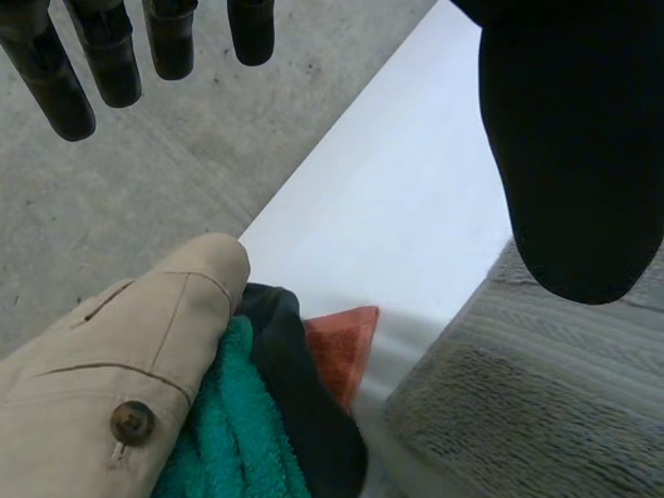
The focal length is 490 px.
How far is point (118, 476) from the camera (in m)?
0.161
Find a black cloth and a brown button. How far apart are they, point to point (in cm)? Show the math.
Black cloth: at (304, 398), depth ≈ 21.7 cm
Brown button: at (131, 422), depth ≈ 17.3 cm
Gap in the image plane ≈ 6.4 cm
Depth gap = 21.7 - 17.3 = 4.4 cm
Total distance = √(gap in the image plane² + depth gap²) = √(6.4² + 4.4²) = 7.8 cm
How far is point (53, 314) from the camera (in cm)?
55.8
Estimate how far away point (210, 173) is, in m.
0.618
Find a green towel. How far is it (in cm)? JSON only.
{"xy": [230, 459], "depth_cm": 19.2}
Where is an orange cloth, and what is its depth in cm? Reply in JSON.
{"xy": [344, 344], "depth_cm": 29.4}
